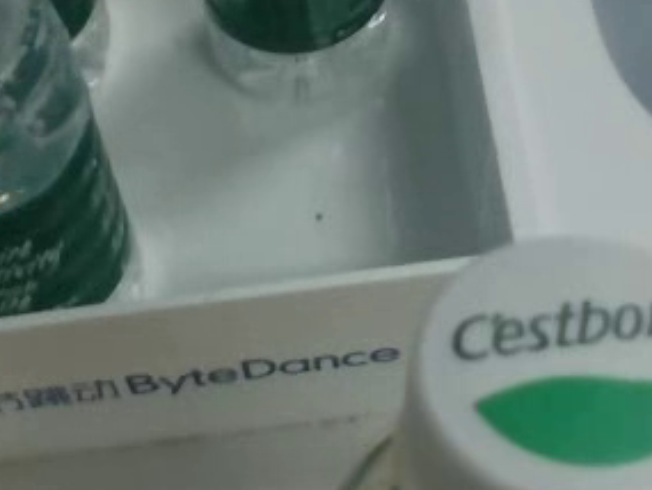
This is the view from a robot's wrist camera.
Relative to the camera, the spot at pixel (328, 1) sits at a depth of 41.8 centimetres.
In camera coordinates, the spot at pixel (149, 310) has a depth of 33.8 centimetres.
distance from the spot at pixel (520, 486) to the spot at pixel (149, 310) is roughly 22.1 centimetres
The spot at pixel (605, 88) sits 36.8 centimetres from the camera.
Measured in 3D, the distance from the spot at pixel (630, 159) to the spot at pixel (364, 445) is 11.1 centimetres.
